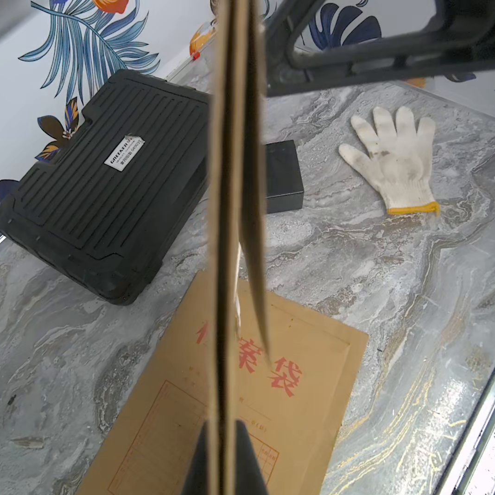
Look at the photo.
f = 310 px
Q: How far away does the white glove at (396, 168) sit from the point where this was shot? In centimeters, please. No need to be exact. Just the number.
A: 50
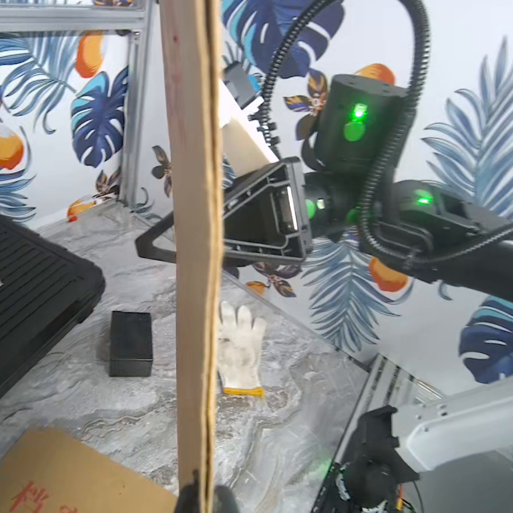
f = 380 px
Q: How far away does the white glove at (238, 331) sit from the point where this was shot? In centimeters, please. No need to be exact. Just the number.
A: 76
